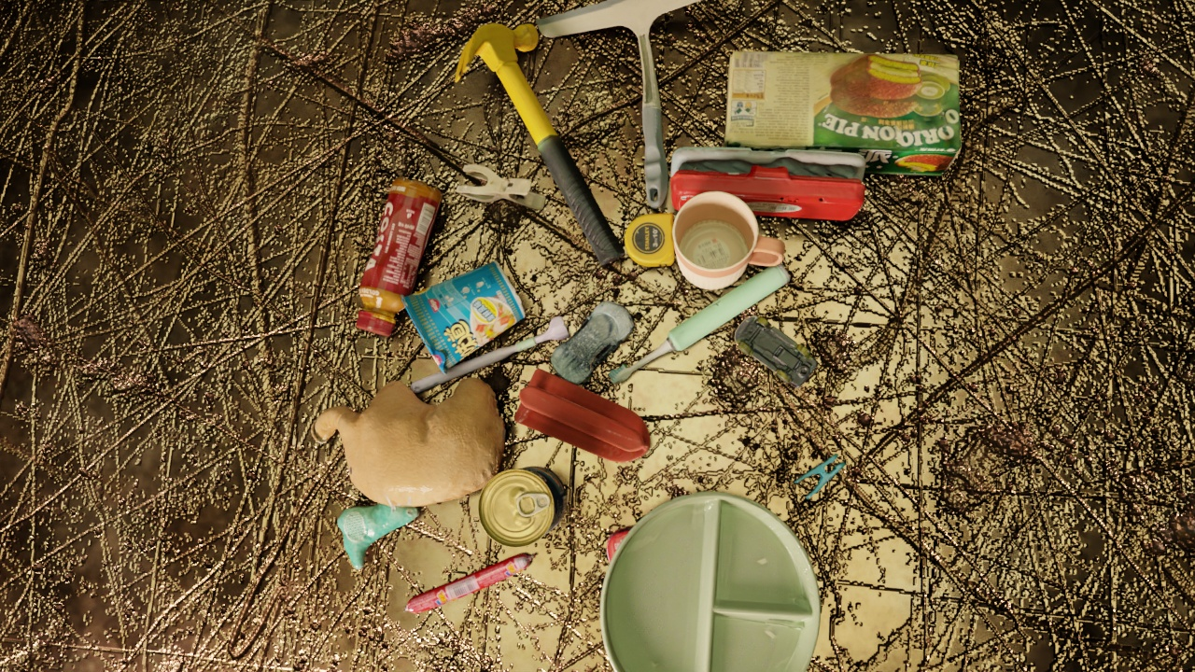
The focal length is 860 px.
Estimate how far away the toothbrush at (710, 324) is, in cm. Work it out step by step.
Opposite edges: (612, 382), (786, 269)
Actual size across the view ≈ 22.5 cm
Apparent size = √((786 − 612)² + (382 − 269)²) = 207 px
Depth = focal length × actual size ÷ apparent size = 860 × 22.5 ÷ 207 = 93.5 cm
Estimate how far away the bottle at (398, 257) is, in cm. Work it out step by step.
Opposite edges: (420, 181), (371, 332)
Actual size across the view ≈ 17.9 cm
Apparent size = √((420 − 371)² + (332 − 181)²) = 159 px
Depth = focal length × actual size ÷ apparent size = 860 × 17.9 ÷ 159 = 96.8 cm
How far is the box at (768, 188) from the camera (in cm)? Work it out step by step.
Opposite edges: (670, 174), (865, 188)
Actual size across the view ≈ 20.9 cm
Apparent size = √((865 − 670)² + (188 − 174)²) = 196 px
Depth = focal length × actual size ÷ apparent size = 860 × 20.9 ÷ 196 = 91.7 cm
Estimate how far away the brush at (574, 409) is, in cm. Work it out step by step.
Opposite edges: (520, 391), (649, 447)
Actual size across the view ≈ 14.9 cm
Apparent size = √((649 − 520)² + (447 − 391)²) = 141 px
Depth = focal length × actual size ÷ apparent size = 860 × 14.9 ÷ 141 = 90.9 cm
